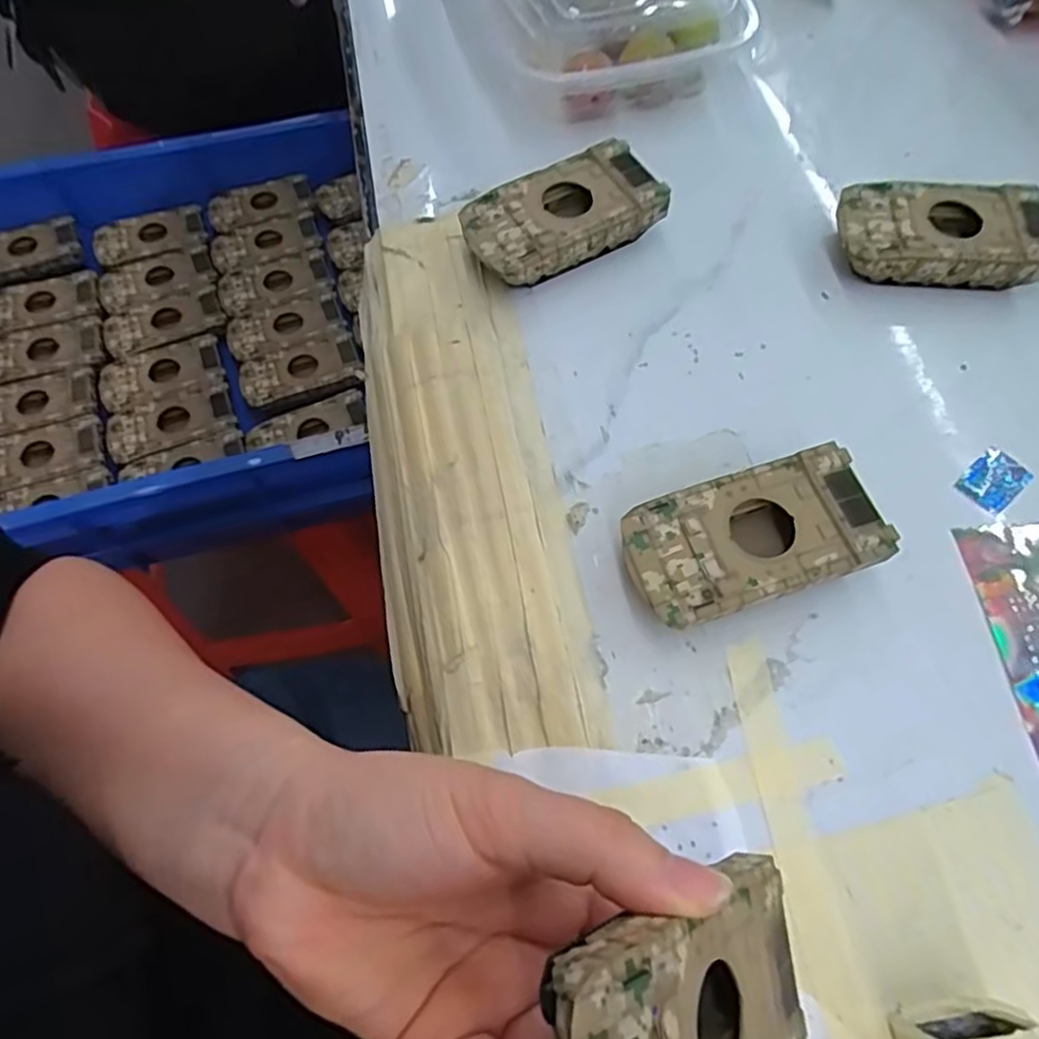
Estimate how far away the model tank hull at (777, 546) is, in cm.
27.6
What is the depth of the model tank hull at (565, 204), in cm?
34.9
